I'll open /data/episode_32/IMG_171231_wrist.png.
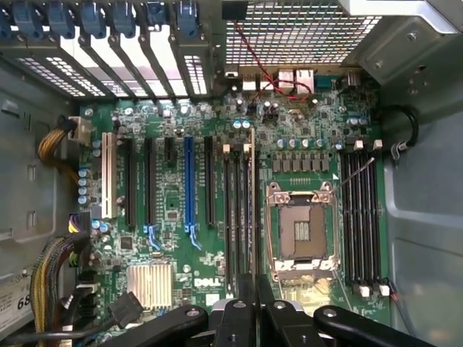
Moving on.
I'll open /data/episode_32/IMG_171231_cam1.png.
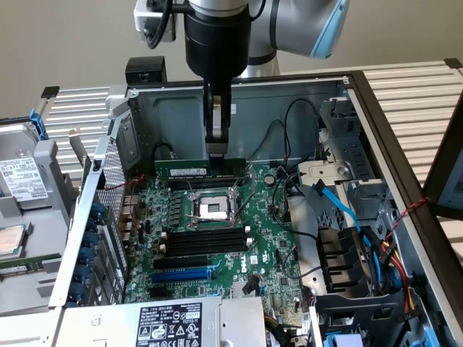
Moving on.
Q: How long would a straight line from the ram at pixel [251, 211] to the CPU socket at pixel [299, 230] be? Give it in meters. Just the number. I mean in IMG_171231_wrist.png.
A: 0.056
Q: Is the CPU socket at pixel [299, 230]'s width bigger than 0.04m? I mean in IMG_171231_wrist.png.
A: yes
